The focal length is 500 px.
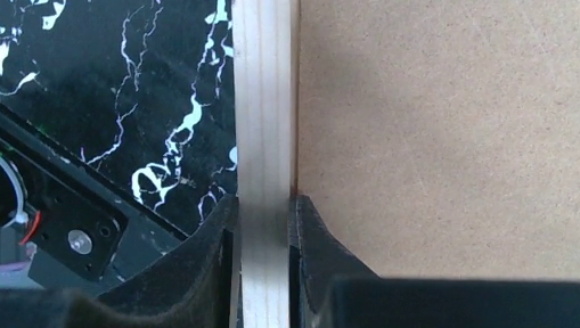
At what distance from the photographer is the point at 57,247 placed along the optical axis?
371 millimetres

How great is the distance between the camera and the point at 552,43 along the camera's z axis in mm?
208

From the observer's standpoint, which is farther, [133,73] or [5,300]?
[133,73]

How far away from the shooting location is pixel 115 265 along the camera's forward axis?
365 mm

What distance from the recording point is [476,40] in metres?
0.214

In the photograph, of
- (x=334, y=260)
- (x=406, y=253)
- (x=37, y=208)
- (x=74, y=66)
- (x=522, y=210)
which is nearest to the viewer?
(x=334, y=260)

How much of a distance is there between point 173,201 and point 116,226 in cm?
5.3

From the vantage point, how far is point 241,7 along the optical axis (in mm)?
124

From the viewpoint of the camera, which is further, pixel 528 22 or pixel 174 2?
pixel 174 2

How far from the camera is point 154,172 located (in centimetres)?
31.7

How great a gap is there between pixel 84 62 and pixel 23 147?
0.295ft

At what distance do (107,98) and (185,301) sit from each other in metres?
0.261

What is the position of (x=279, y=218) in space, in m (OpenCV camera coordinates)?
(-0.003, 0.015, 0.138)

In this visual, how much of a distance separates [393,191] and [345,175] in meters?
0.025

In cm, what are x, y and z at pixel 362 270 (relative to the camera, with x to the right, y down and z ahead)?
(1.3, 1.9, 8.8)

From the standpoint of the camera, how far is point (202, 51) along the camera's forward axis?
272 mm

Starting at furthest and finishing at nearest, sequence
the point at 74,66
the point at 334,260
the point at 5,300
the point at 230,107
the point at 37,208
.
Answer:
1. the point at 37,208
2. the point at 74,66
3. the point at 230,107
4. the point at 334,260
5. the point at 5,300

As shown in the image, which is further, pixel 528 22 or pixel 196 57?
pixel 196 57

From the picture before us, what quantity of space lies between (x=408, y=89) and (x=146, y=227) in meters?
0.205

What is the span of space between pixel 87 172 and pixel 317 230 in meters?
0.267

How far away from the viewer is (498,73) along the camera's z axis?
0.217m

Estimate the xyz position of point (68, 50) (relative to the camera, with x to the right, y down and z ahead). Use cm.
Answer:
(-13.5, -6.9, 29.9)

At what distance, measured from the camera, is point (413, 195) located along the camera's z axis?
0.803ft
